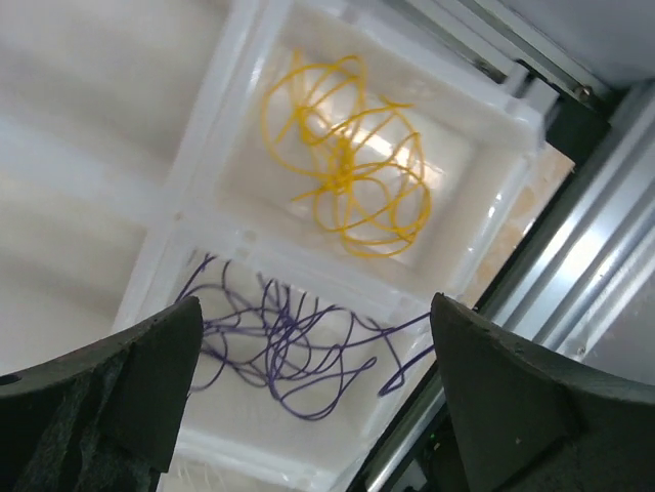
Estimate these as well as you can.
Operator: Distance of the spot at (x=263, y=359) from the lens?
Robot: approx. 298 mm
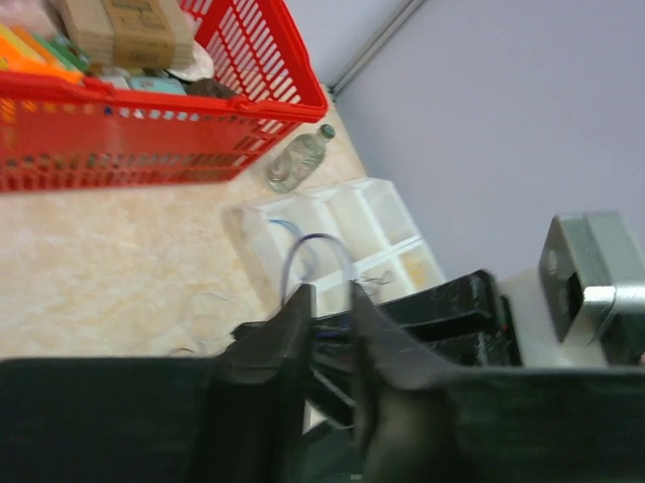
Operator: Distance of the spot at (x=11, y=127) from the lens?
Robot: approx. 365 mm
